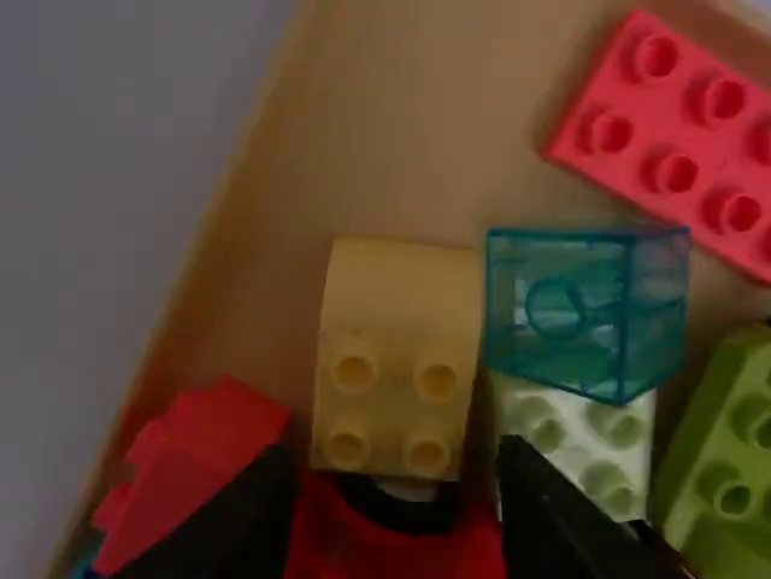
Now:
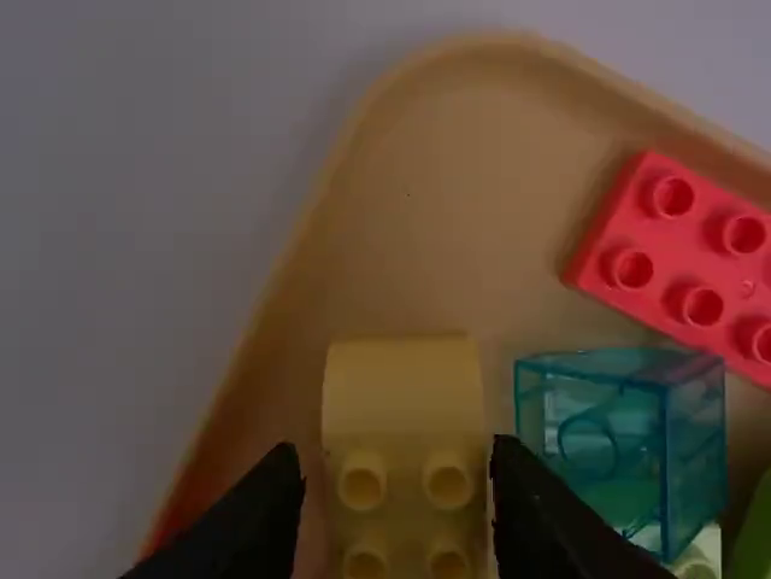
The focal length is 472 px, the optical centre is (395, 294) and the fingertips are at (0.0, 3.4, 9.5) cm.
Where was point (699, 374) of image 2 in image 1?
[666, 235]
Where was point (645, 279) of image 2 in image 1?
[621, 145]
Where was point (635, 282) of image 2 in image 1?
[610, 148]
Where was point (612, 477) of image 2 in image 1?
[575, 334]
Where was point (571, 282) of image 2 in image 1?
[548, 154]
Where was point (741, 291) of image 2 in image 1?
[716, 160]
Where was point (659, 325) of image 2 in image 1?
[631, 193]
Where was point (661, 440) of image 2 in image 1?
[625, 290]
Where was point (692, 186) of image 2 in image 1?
[676, 46]
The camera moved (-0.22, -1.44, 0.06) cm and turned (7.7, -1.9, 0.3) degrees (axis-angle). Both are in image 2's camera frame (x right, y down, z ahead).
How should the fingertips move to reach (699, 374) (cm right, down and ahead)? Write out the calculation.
Match in image 1: (666, 235)
Lens distortion: small
With the camera's turn undone = (666, 235) rotated by (-7.7, 1.9, -0.3) degrees = (685, 297)
Disparity in y = 297 - 374 = -77 px
Pixels from centre = 297 - 294 = 3 px
Depth = (focal length × move down - pixels from centre × move ahead) / disparity = (472 × (-1.44) - 3 × 0.06) / (-77) = (-679.68 - 0.18) / (-77) = -679.86 / (-77) = 8.8 cm
Right of the camera = (x - centre x) × depth / focal length = (699 - 395) × 8.8 / 472 = 5.7 cm
Down from the camera = (y - centre y) × depth / focal length = (374 - 294) × 8.8 / 472 = 1.5 cm
Offset = (right, down, depth) - fingertips = (5.7, 1.5, 8.8) - (0.0, 3.4, 9.5) = (5.7, -1.9, -0.7) cm
Is that point where the fingertips would close? no
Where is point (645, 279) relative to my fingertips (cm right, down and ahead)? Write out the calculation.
Match in image 1: (621, 145)
Lens distortion: small
With the camera's turn undone = (621, 145) rotated by (-7.7, 1.9, -0.3) degrees = (632, 209)
Disparity in y = 209 - 279 = -70 px
Pixels from centre = 209 - 294 = -85 px
Depth = (focal length × move down - pixels from centre × move ahead) / disparity = (472 × (-1.44) - (-85) × 0.06) / (-70) = (-679.68 - (-5.1)) / (-70) = -674.58 / (-70) = 9.6 cm
Right of the camera = (x - centre x) × depth / focal length = (645 - 395) × 9.6 / 472 = 5.1 cm
Down from the camera = (y - centre y) × depth / focal length = (279 - 294) × 9.6 / 472 = -0.3 cm
Offset = (right, down, depth) - fingertips = (5.1, -0.3, 9.6) - (0.0, 3.4, 9.5) = (5.1, -3.7, 0.1) cm
Is that point where the fingertips would close? no
